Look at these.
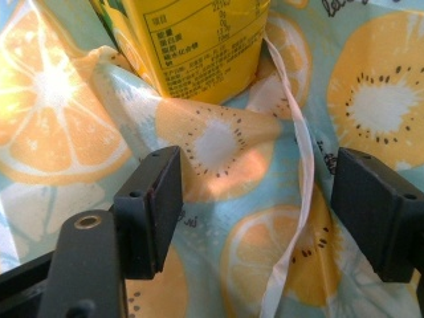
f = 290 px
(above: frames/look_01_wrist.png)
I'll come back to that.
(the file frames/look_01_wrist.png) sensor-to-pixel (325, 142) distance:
11 cm
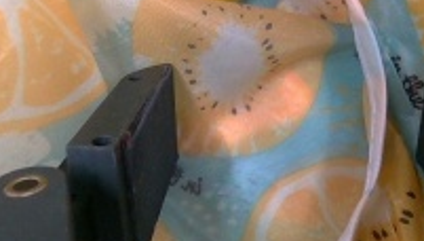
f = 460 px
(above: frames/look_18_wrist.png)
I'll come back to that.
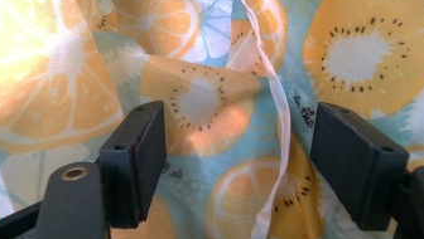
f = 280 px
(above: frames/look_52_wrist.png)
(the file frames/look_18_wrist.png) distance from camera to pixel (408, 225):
10 cm
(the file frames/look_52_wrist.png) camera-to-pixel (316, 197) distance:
12 cm
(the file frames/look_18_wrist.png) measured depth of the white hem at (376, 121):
11 cm
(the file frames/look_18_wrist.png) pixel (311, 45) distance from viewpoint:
11 cm
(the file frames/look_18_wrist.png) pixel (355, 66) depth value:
12 cm
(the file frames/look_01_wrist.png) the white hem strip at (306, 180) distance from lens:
11 cm
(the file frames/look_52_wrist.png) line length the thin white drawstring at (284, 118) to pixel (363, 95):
3 cm
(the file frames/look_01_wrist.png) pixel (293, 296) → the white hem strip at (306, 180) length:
5 cm
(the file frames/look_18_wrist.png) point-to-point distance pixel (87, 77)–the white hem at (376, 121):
7 cm
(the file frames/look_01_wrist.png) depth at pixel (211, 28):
10 cm
